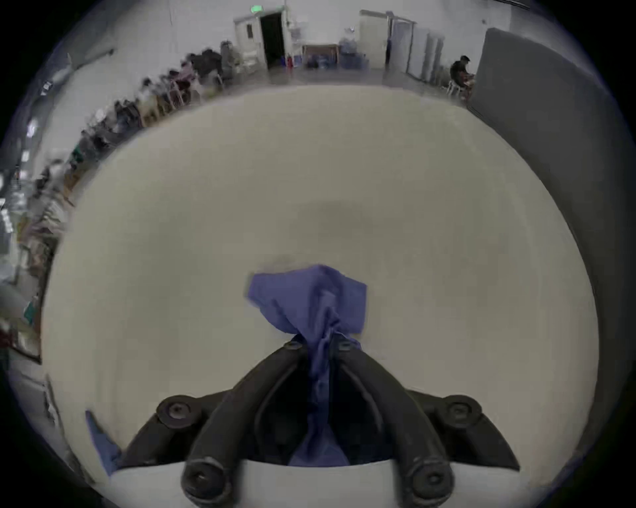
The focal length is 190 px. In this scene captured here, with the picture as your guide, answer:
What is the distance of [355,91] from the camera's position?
18.18 inches
